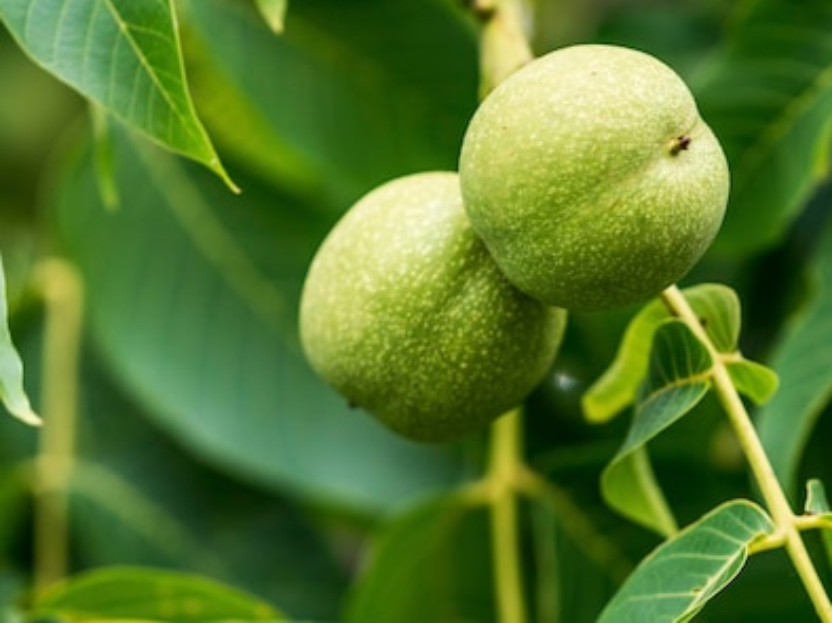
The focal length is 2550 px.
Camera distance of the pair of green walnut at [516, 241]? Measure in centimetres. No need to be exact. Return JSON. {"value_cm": 39}
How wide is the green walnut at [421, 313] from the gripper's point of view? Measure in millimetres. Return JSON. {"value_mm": 41}
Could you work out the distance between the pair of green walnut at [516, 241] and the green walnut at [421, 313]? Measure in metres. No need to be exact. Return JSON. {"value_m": 0.03}
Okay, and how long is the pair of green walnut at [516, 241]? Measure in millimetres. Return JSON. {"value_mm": 71}
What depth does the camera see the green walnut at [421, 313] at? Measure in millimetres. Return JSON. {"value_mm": 414}
